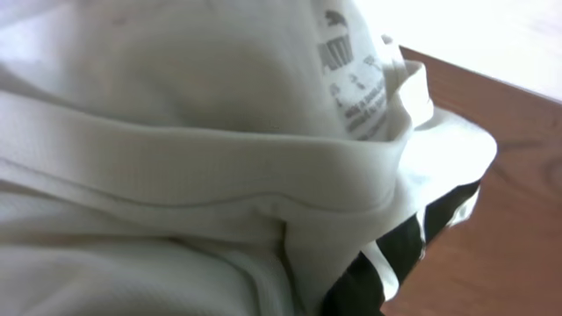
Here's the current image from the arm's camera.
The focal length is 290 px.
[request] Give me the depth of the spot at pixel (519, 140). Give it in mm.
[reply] 364mm
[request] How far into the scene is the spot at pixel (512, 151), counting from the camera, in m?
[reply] 0.357m
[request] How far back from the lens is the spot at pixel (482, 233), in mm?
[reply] 320mm
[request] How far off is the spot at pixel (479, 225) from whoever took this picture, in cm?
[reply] 32.1cm
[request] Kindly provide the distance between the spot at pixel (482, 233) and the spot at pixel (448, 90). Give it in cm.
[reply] 17.2cm
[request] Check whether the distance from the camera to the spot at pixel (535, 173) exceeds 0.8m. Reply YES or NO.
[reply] NO
